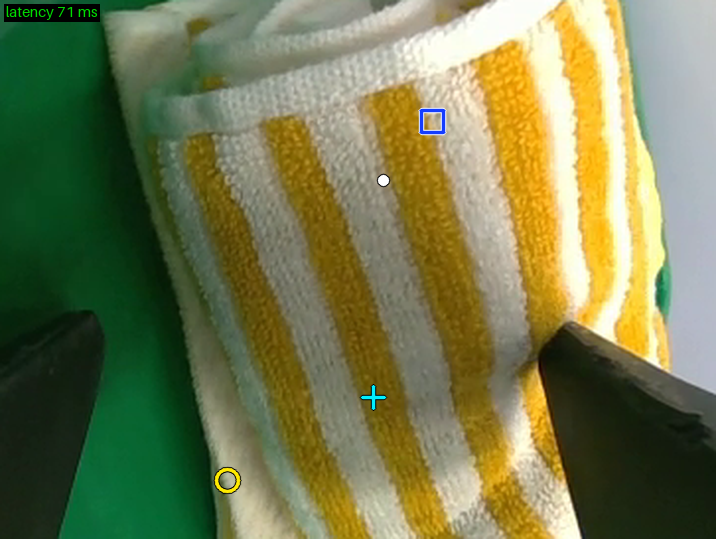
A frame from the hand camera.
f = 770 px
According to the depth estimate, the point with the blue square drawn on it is 12.1 cm from the camera.
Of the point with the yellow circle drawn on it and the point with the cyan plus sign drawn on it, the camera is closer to the point with the cyan plus sign drawn on it.
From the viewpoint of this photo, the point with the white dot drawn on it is 12.4 cm away.
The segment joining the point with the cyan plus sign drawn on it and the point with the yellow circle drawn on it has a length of 4.7 cm.
